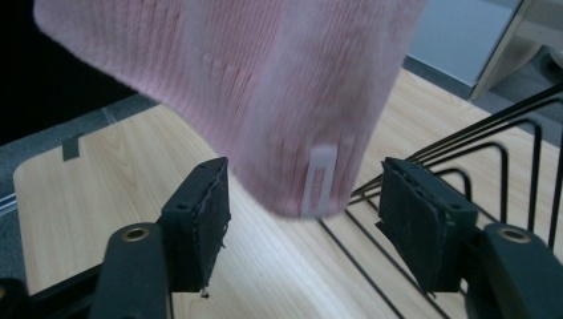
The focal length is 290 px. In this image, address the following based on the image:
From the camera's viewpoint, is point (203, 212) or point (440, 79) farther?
point (440, 79)

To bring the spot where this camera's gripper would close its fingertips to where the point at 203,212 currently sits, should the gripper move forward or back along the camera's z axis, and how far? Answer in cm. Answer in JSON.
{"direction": "back", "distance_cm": 3.8}

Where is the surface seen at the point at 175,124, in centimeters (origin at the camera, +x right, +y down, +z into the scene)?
(-15.9, -5.3, 43.6)

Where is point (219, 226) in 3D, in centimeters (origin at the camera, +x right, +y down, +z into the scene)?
(-1.9, 2.1, 8.9)

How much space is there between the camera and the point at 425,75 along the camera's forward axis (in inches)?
57.93

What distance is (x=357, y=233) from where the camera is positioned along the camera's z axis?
0.309 meters

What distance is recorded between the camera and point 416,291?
268mm

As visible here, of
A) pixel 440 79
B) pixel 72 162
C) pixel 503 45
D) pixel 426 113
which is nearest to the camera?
pixel 72 162

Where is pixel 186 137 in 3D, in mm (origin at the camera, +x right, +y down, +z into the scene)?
(-136, -31, 416)

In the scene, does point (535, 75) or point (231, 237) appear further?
point (535, 75)

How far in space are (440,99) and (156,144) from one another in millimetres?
437

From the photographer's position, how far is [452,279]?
0.072m

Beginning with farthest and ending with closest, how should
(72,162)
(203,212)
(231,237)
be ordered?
(72,162)
(231,237)
(203,212)

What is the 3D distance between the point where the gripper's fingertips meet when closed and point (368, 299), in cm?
20.9

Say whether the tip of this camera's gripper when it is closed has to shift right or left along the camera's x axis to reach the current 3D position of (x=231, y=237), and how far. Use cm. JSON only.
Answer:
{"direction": "left", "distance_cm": 6.2}

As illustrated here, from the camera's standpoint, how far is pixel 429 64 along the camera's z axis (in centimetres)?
143.8

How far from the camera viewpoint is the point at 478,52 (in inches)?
48.34

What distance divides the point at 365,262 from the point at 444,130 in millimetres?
237

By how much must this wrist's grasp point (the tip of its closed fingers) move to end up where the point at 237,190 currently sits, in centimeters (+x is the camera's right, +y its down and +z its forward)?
(-6.2, 3.2, 23.9)

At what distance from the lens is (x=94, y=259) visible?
298 mm

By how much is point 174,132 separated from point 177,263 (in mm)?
382

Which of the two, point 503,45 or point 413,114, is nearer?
point 413,114

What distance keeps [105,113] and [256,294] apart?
1529 mm

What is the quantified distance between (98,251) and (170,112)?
229 millimetres

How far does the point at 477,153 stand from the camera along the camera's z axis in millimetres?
376

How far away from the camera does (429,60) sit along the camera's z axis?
142.3cm

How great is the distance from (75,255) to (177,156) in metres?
0.159
